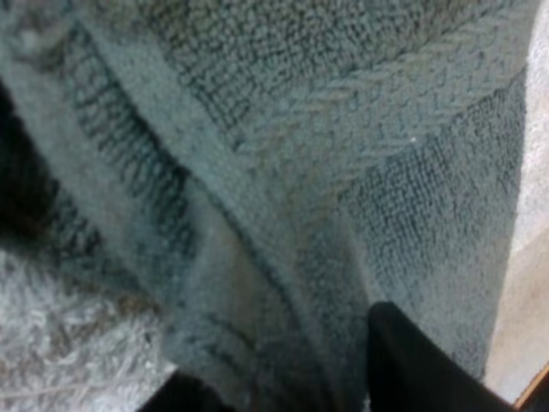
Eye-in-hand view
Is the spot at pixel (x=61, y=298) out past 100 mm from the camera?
no
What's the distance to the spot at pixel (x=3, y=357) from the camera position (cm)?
~8 cm
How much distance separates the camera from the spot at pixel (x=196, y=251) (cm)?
~9 cm
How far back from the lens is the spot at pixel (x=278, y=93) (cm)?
~10 cm
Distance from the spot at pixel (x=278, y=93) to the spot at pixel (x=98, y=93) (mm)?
~33 mm
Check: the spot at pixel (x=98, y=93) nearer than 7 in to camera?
yes
